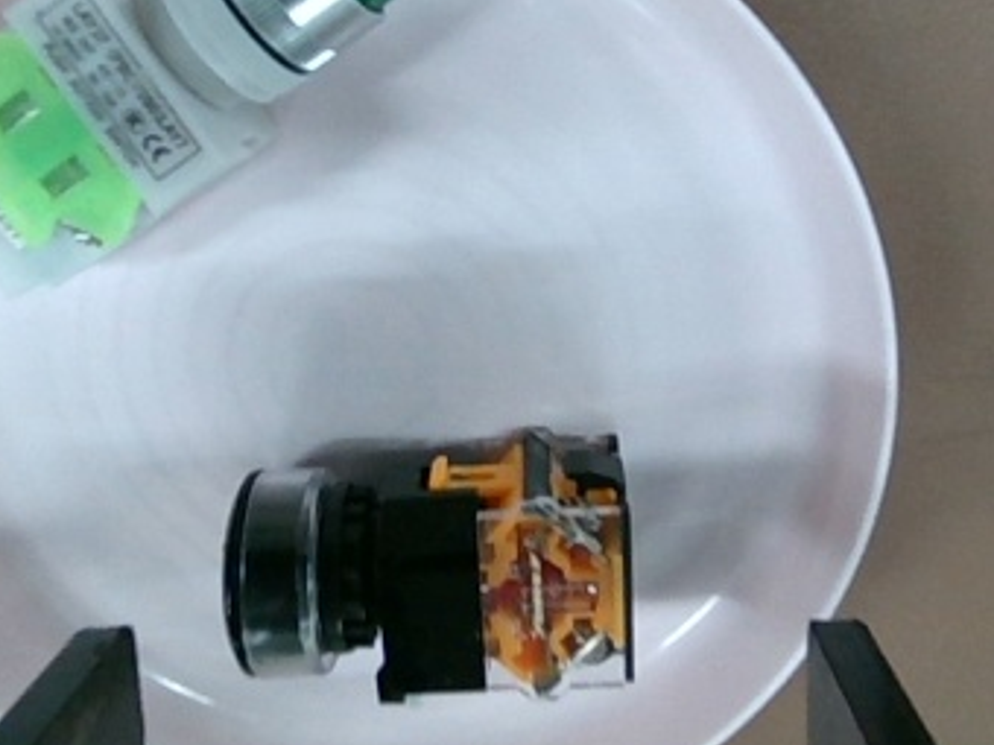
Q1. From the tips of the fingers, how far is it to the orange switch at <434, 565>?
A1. ~22 millimetres

